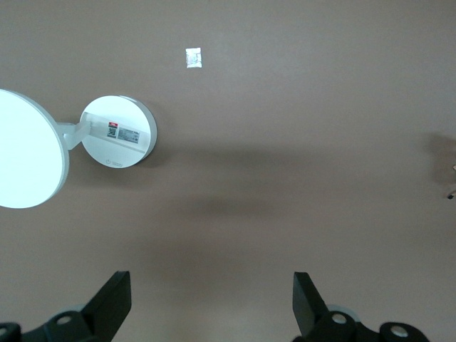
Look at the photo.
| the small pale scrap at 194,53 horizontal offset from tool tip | left by 4.8 centimetres |
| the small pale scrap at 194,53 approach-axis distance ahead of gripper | 30.0 centimetres |
